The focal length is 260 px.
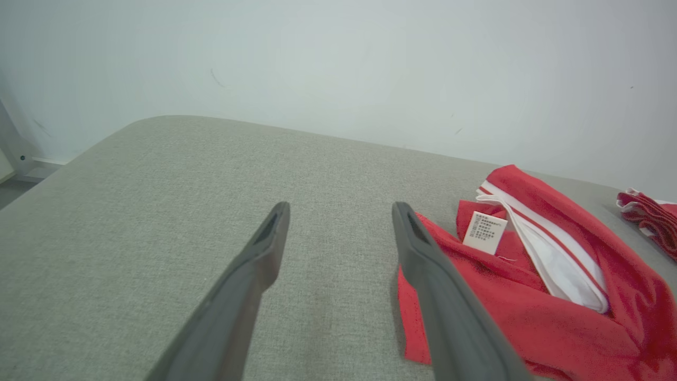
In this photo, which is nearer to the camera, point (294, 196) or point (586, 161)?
point (294, 196)

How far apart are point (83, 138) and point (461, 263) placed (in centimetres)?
81.8

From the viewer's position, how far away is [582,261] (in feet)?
0.65

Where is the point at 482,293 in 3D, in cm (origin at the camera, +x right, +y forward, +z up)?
(10.7, 18.6, -8.2)

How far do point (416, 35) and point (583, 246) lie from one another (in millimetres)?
450

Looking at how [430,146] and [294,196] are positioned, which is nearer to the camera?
[294,196]

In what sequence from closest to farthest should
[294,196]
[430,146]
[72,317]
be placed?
[72,317], [294,196], [430,146]

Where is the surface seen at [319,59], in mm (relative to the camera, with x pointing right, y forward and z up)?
(-33, 517, 245)

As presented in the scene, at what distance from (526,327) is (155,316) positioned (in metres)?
0.25

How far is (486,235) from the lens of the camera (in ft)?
0.65

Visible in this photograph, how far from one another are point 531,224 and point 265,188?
0.25m

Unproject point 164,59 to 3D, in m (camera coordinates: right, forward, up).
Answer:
(-0.343, 0.505, 0.245)

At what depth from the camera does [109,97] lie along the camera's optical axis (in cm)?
54.1

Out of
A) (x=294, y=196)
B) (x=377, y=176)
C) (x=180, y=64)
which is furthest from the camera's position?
(x=180, y=64)

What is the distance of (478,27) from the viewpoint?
49.1 cm

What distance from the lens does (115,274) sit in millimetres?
179

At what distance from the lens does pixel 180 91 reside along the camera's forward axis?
1.776 feet

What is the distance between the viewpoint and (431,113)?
0.58 metres

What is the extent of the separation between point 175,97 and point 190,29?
0.15m

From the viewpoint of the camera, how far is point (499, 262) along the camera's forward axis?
199mm

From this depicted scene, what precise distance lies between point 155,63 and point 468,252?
2.079ft

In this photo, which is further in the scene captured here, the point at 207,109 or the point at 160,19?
the point at 207,109

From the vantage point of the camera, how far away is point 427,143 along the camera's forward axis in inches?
24.66
